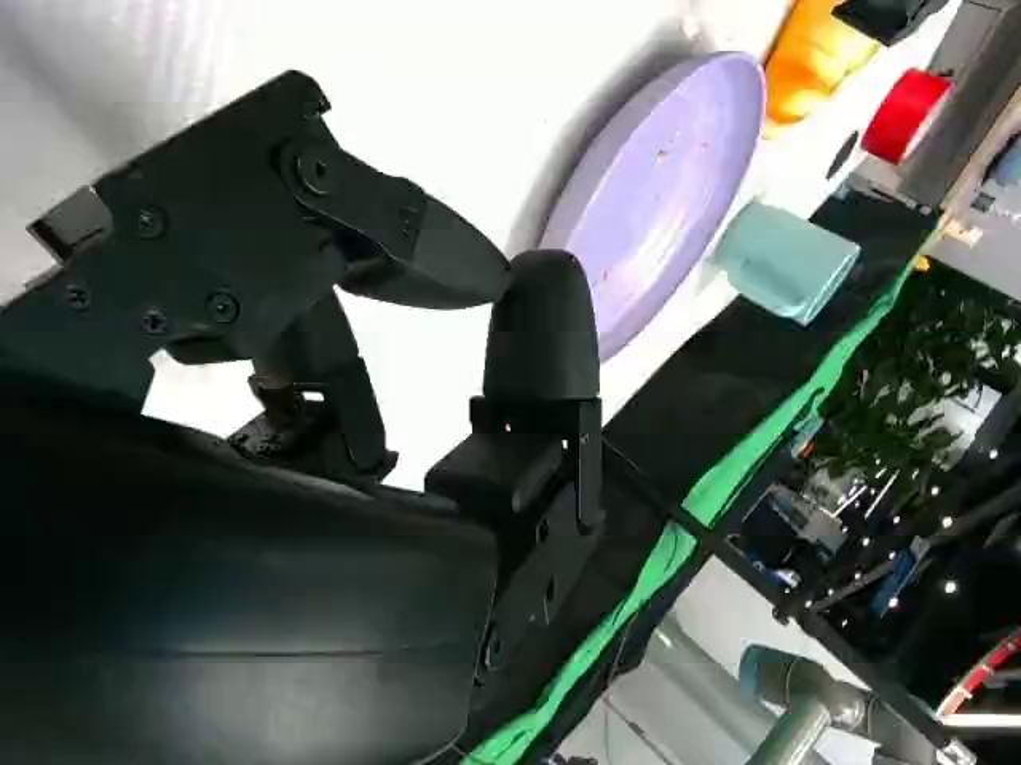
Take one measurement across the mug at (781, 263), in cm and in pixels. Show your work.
Physical size ≈ 7.9 cm
Edge pixels: (760, 307), (803, 220)
Size in the image = √((803 − 760)² + (307 − 220)²) = 97 px
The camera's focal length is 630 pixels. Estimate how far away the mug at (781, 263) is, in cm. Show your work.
Distance = focal length × physical size / size in the image = 630 × 7.9 / 97 = 51.3 cm
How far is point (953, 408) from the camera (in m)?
3.984
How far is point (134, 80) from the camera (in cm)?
13.7
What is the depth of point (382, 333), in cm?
26.3
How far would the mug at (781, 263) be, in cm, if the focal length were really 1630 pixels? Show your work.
Distance = focal length × physical size / size in the image = 1630 × 7.9 / 97 = 132.8 cm
